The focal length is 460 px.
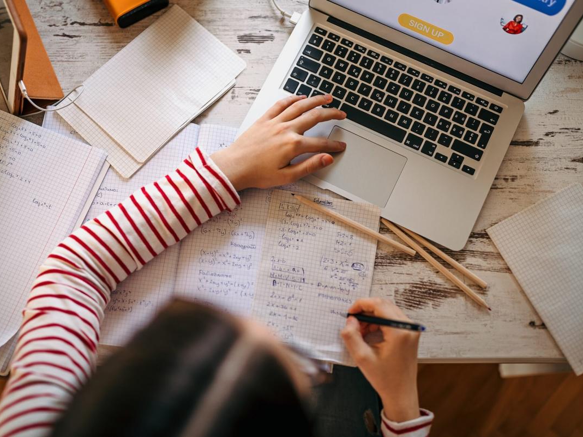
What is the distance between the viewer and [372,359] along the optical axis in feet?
2.21

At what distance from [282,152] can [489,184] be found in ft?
1.11

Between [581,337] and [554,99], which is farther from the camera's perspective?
[554,99]

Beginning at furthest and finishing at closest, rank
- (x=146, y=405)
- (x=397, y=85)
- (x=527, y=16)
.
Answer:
(x=397, y=85), (x=527, y=16), (x=146, y=405)

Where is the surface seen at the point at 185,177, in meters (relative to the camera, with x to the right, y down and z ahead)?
(-0.16, -0.06, 0.70)

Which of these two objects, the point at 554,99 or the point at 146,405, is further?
the point at 554,99

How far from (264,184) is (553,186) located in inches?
19.0

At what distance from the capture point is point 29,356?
0.60 meters

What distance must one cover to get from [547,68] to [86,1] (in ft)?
2.59

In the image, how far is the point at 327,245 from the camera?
2.40 feet

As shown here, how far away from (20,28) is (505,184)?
2.48 ft

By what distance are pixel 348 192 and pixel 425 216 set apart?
0.13 m

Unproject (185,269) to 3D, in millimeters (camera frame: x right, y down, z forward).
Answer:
(-166, 79, 712)

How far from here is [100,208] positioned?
0.73 metres

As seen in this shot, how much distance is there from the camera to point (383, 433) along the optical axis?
0.71 meters

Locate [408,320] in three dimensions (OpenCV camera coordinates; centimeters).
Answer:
(18, 15, 70)

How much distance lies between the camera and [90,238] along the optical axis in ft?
2.18

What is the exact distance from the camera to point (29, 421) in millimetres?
561

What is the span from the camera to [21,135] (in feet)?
2.43

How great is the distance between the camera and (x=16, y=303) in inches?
26.3

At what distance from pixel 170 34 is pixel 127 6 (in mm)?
84

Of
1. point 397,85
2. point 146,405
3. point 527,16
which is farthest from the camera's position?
point 397,85

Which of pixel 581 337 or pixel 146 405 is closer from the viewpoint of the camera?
pixel 146 405
